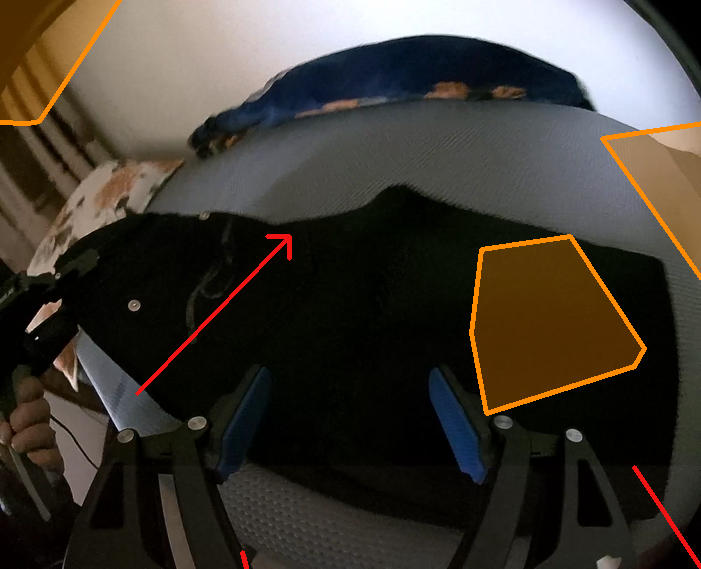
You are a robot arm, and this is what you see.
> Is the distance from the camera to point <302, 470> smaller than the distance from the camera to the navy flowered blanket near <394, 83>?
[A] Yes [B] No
A
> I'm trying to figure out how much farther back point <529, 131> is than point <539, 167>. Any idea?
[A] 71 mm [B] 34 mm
B
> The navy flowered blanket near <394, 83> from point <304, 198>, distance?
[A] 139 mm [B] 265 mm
B
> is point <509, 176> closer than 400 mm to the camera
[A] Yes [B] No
A
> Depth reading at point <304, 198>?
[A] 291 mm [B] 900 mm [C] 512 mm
A
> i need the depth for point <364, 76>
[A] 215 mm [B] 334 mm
B
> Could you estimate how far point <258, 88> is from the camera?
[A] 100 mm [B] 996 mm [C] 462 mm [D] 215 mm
C
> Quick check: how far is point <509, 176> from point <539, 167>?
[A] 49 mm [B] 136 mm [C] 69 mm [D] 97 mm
A
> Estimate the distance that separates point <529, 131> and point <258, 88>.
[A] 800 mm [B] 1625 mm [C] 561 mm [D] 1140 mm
C
